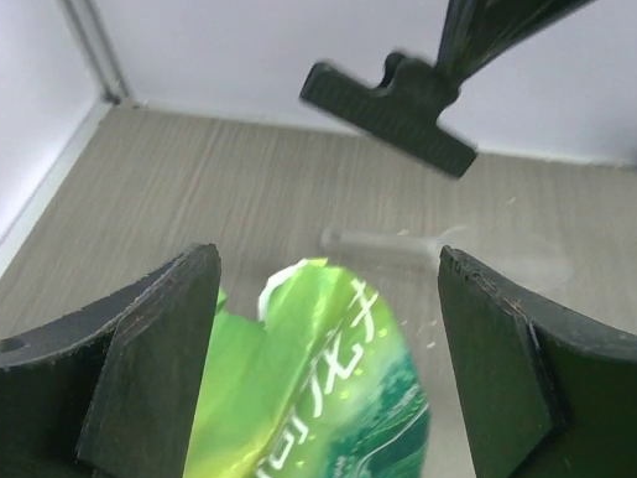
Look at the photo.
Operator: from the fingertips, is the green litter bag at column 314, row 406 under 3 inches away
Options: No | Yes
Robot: No
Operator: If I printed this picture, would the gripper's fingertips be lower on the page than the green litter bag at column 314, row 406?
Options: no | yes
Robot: no
